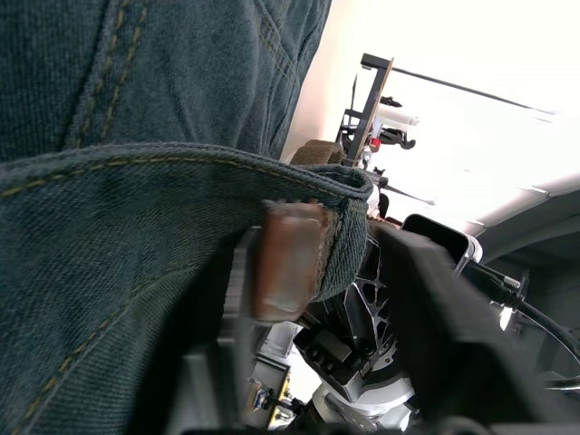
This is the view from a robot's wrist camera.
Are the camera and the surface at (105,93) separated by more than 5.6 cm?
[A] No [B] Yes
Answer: [B]
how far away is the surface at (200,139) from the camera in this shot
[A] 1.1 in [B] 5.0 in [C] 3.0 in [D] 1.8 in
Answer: [B]
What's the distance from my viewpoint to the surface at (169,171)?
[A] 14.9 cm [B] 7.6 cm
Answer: [B]
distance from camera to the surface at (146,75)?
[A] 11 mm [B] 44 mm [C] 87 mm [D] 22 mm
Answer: [C]
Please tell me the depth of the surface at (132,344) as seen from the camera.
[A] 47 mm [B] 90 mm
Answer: [B]
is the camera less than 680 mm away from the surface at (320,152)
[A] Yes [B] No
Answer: [A]
